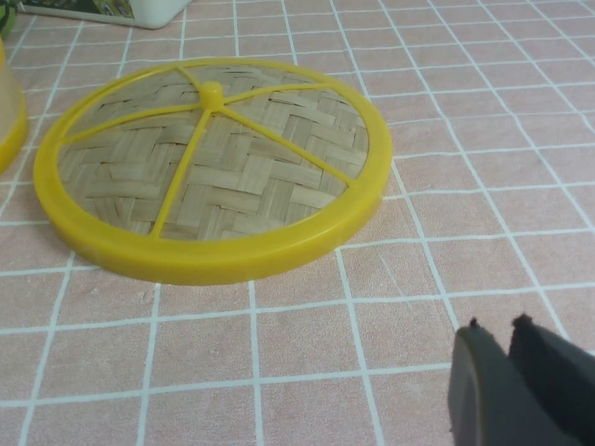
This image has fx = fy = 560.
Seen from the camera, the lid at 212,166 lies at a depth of thirty-two centimetres.
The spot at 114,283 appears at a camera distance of twenty-nine centimetres.
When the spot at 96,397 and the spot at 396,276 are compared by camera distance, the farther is the spot at 396,276.
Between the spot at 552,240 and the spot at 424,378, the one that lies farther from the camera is the spot at 552,240.
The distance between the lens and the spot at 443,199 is thirty-four centimetres.
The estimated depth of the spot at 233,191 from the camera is thirty centimetres.
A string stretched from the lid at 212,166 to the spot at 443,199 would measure fourteen centimetres.
